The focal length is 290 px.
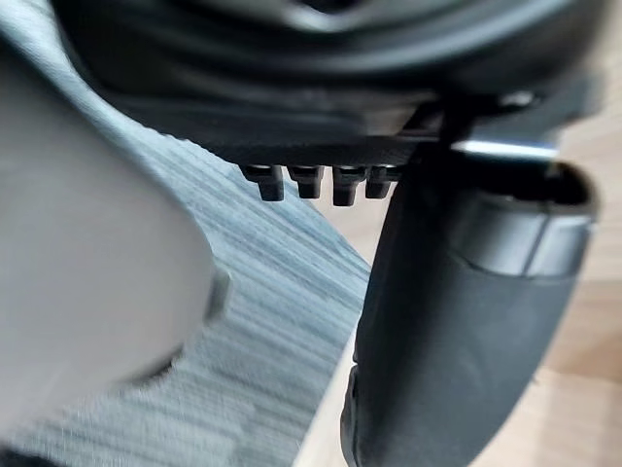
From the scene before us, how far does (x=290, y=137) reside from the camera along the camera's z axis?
0.059m

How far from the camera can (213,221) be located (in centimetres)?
49.3

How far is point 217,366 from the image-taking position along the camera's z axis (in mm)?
466

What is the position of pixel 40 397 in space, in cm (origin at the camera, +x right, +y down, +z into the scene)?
(-13.9, 7.4, 13.8)

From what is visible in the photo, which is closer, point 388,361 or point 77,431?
point 388,361

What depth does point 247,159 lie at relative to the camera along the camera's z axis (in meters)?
0.089

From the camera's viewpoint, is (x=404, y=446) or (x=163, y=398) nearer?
(x=404, y=446)

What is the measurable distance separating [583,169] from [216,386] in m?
0.520

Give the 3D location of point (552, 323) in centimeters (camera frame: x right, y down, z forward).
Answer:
(3.8, 1.3, 4.8)

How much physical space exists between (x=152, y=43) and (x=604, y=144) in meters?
0.266

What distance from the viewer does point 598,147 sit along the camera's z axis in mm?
197

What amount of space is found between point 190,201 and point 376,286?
1.590 ft

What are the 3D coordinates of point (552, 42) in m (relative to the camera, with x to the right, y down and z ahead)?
(0.032, -0.029, 0.040)

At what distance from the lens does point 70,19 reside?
40mm

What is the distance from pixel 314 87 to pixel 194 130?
0.096ft

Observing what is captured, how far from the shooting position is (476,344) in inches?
1.96

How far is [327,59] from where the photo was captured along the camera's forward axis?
1.63 inches

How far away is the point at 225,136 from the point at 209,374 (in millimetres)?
485

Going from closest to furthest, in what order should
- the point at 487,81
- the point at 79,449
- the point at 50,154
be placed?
the point at 487,81
the point at 50,154
the point at 79,449

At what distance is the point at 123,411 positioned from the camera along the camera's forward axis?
40.6 centimetres

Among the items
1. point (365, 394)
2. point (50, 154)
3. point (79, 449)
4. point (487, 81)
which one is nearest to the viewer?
point (487, 81)

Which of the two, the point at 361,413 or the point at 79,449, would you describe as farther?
the point at 79,449
